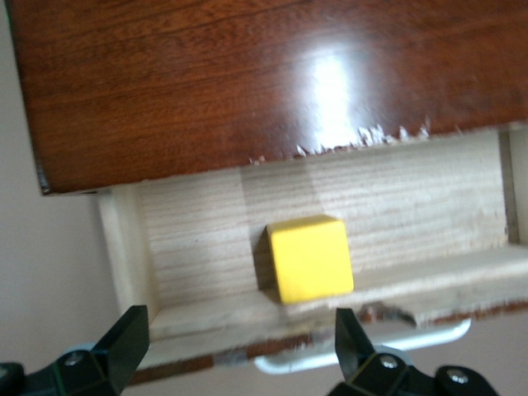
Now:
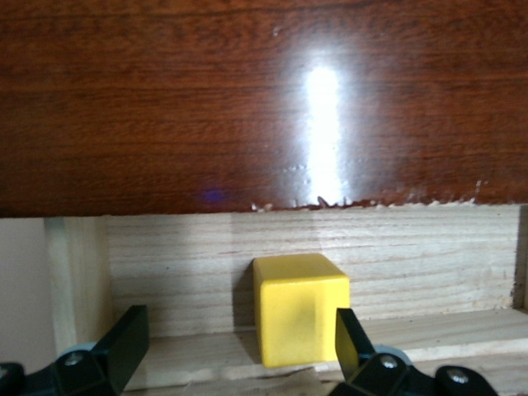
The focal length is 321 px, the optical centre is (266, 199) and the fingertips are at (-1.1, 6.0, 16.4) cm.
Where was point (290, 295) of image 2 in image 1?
[296, 240]
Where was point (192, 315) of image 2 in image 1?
[222, 278]
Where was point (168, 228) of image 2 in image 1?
[193, 207]
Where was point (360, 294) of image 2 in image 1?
[364, 246]
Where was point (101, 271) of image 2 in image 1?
[144, 245]
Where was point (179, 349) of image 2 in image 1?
[214, 304]
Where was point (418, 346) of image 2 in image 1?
[418, 280]
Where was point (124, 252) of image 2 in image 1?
[160, 231]
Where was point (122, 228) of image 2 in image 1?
[156, 211]
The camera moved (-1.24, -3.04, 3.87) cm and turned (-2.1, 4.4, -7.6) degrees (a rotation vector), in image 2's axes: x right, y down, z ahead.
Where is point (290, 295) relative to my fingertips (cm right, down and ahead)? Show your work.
Match in image 1: (296, 240)
Lens distortion: small
Without the rotation = (296, 240) rotated by (2.1, -4.4, 7.6) degrees = (266, 230)
Parallax in y = 230 - 295 = -65 px
Pixels from centre = 230 - 199 = 31 px
Depth = (focal length * move down - pixels from centre * move ahead) / parallax = (321 * (-3.04) - 31 * 3.87) / (-65) = (-975.84 - 119.97) / (-65) = -1095.81 / (-65) = 16.9 cm
Right of the camera = (x - centre x) * depth / focal length = (290 - 266) * 16.9 / 321 = 1.3 cm
Down from the camera = (y - centre y) * depth / focal length = (295 - 199) * 16.9 / 321 = 5.1 cm
From the fingertips = (right, down, depth) - fingertips = (1.3, 5.1, 16.9) - (-1.1, 6.0, 16.4) = (2.4, -0.9, 0.5) cm
Between the fingers? maybe
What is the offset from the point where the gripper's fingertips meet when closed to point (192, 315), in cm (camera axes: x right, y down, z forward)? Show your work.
Match in image 1: (222, 278)
Lens distortion: small
Without the rotation = (222, 278) rotated by (2.1, -4.4, 7.6) degrees = (188, 259)
Parallax in y = 259 - 315 = -56 px
Pixels from centre = 259 - 199 = 60 px
Depth = (focal length * move down - pixels from centre * move ahead) / parallax = (321 * (-3.04) - 60 * 3.87) / (-56) = (-975.84 - 232.2) / (-56) = -1208.04 / (-56) = 21.6 cm
Right of the camera = (x - centre x) * depth / focal length = (192 - 266) * 21.6 / 321 = -5.0 cm
Down from the camera = (y - centre y) * depth / focal length = (315 - 199) * 21.6 / 321 = 7.8 cm
From the fingertips = (right, down, depth) - fingertips = (-5.0, 7.8, 21.6) - (-1.1, 6.0, 16.4) = (-3.9, 1.8, 5.2) cm
Between the fingers? no
